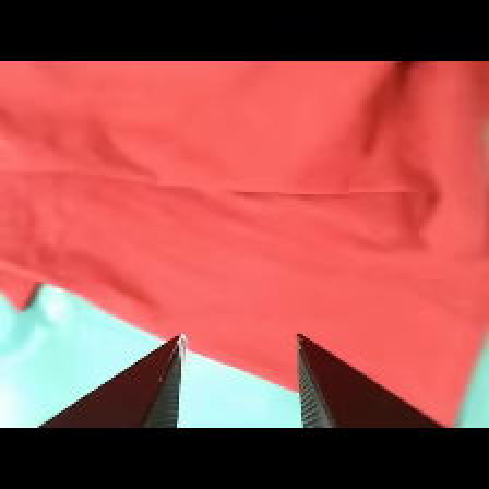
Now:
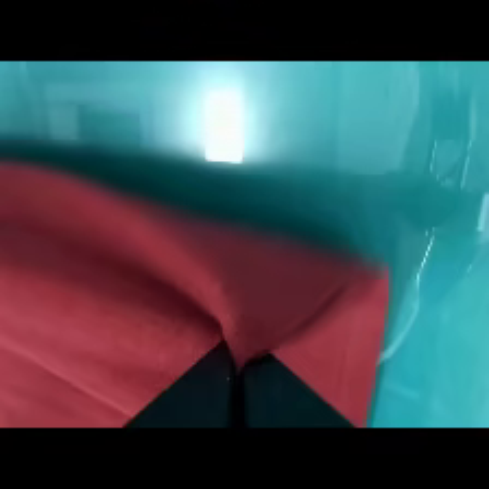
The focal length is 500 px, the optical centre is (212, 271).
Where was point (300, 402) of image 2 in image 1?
on the gripper
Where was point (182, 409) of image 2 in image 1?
on the gripper
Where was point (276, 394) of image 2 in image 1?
on the gripper
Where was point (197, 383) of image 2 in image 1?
on the gripper
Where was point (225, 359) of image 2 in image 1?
on the gripper
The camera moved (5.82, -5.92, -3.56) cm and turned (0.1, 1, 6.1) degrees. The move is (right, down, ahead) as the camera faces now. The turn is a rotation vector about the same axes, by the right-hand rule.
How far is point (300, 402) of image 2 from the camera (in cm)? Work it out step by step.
Same point in image 1: it moves with the camera, so can't triangulate
Depth by eye ≈ 12.0 cm
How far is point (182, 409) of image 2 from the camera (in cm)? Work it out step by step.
Same point in image 1: it moves with the camera, so can't triangulate
Depth by eye ≈ 11.3 cm
